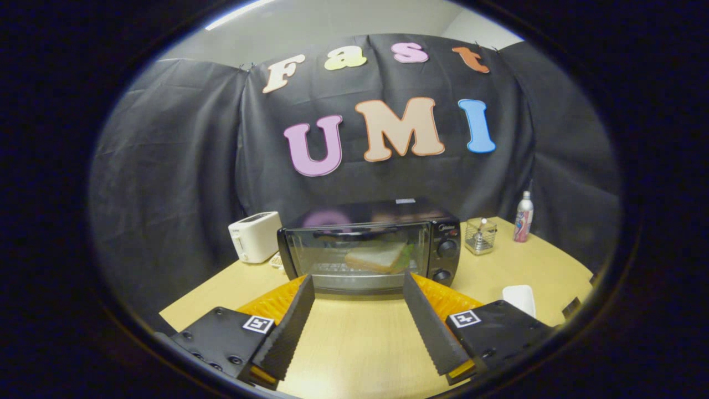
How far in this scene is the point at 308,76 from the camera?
27.21 inches

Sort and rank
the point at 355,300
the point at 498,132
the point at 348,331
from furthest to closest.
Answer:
the point at 498,132, the point at 355,300, the point at 348,331

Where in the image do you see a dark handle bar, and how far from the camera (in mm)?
(354,235), 281 mm

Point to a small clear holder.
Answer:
[480,236]

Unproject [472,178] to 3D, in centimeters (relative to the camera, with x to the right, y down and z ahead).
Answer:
(51.2, -14.4, 69.3)

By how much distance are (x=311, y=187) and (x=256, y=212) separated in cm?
36.6

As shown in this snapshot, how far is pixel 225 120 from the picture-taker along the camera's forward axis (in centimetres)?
72.0

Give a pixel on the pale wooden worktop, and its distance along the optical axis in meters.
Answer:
[354,338], 0.223 meters

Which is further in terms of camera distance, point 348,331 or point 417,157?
point 417,157

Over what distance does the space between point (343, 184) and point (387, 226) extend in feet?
1.744

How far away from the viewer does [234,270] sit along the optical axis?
18.31 inches

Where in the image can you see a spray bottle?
(523, 217)

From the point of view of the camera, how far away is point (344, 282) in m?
0.322

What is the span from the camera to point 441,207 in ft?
1.139

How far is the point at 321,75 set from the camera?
0.677 m

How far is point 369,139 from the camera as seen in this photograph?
710 millimetres

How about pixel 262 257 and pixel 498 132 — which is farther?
pixel 498 132

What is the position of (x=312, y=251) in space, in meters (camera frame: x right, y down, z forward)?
(-0.081, 0.090, 0.301)

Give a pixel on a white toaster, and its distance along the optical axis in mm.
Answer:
[255, 236], 536 mm

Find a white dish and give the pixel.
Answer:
(520, 299)

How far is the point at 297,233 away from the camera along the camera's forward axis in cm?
28.8

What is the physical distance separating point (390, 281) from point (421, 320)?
0.232 metres

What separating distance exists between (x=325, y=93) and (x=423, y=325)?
0.952 metres
